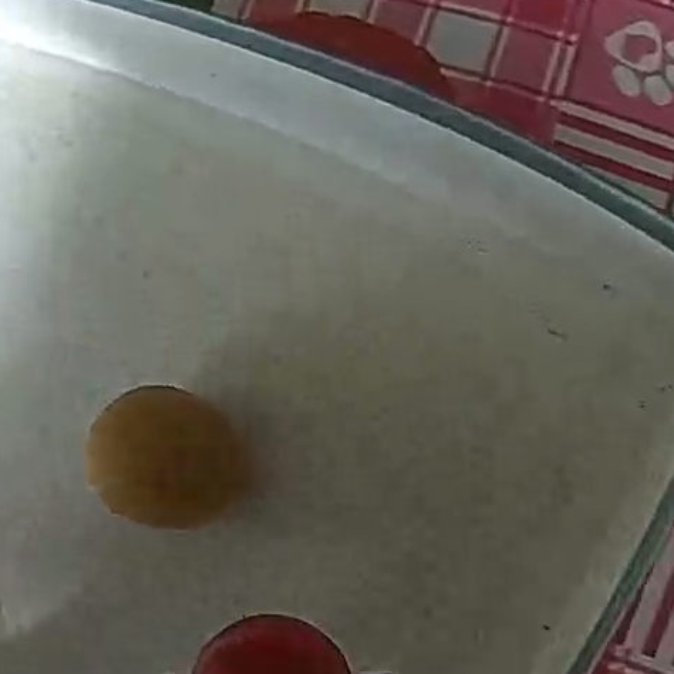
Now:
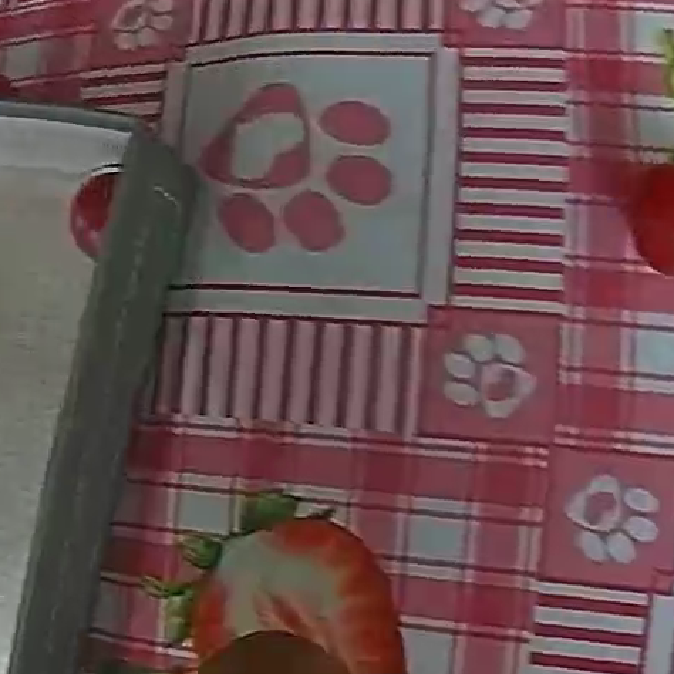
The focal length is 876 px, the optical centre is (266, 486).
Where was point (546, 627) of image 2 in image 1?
out of view
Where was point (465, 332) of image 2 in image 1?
out of view
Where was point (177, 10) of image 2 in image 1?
out of view
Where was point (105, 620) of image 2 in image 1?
out of view
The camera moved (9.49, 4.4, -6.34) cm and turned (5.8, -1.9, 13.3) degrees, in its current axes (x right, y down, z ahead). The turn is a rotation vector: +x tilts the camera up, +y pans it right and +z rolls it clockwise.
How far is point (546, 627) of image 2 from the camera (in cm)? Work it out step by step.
In image 1: out of view, so can't triangulate
Depth ≈ 17.8 cm
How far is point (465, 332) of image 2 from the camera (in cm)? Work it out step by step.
In image 1: out of view, so can't triangulate
Depth ≈ 18.5 cm
